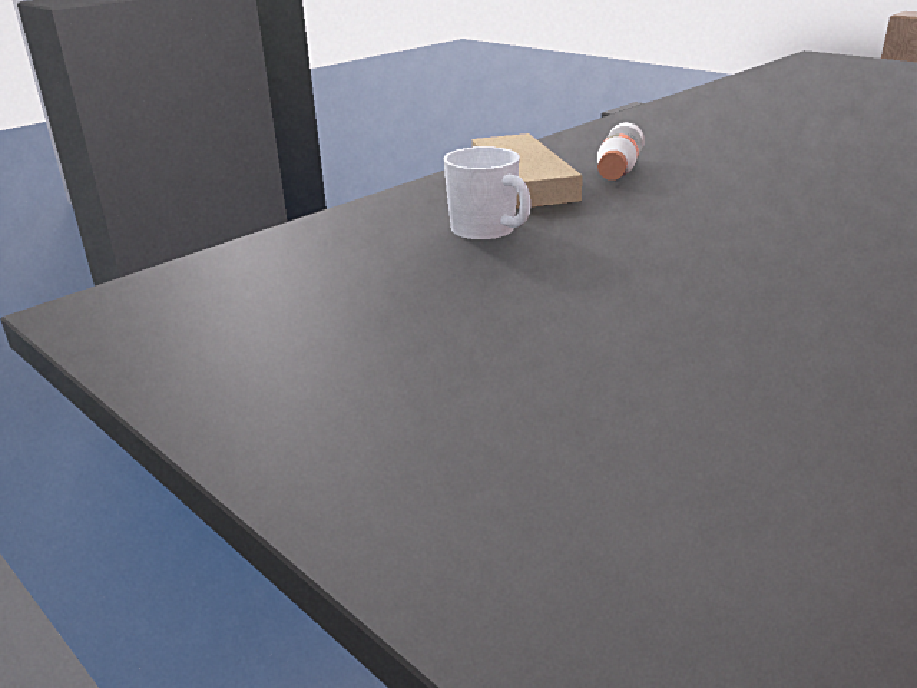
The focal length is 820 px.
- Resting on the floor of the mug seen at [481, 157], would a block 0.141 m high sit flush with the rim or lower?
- no
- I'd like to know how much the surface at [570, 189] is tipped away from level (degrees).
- 90°
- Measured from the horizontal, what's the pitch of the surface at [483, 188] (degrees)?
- 87°
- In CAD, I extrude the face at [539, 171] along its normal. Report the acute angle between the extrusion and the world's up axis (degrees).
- 0°
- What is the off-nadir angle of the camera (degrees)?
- 61°
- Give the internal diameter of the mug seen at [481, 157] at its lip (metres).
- 0.065 m
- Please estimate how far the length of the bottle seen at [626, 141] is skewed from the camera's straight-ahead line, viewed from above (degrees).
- 20°
